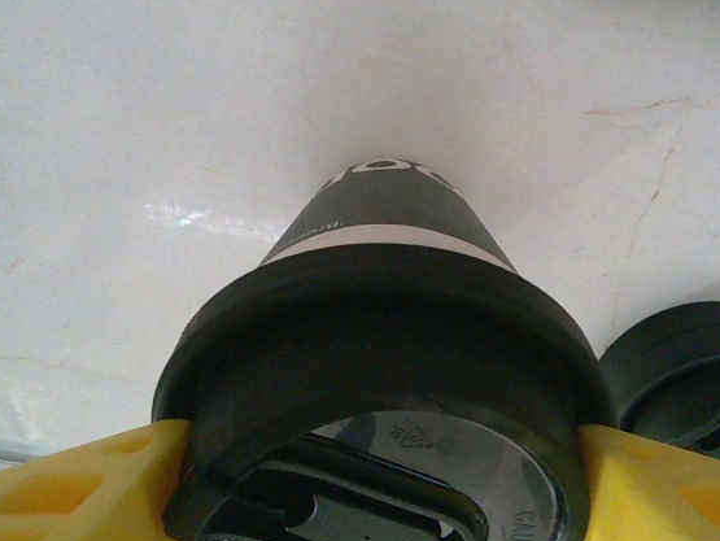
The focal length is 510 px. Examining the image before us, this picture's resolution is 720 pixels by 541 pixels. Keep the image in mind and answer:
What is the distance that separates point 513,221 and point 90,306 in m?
0.186

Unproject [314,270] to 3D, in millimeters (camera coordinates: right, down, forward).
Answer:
(-7, 0, 78)

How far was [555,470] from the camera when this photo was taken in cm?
7.4

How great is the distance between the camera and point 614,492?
7.4 cm

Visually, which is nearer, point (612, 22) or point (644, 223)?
point (612, 22)

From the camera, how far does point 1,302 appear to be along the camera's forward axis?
0.760 ft

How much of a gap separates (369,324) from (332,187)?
0.330 feet

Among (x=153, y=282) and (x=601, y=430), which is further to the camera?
(x=153, y=282)

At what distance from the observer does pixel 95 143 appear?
19.5 cm

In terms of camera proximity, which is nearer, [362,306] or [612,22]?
[362,306]

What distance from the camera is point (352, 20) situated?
170 millimetres

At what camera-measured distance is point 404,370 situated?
69 millimetres

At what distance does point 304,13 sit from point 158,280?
0.406ft

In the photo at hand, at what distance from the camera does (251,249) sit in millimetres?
212

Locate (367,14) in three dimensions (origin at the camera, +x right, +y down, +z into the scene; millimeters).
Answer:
(3, -85, 169)

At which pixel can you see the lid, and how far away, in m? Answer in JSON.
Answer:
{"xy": [382, 344], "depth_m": 0.071}

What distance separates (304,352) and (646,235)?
6.94 inches

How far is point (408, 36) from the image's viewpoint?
6.73 inches
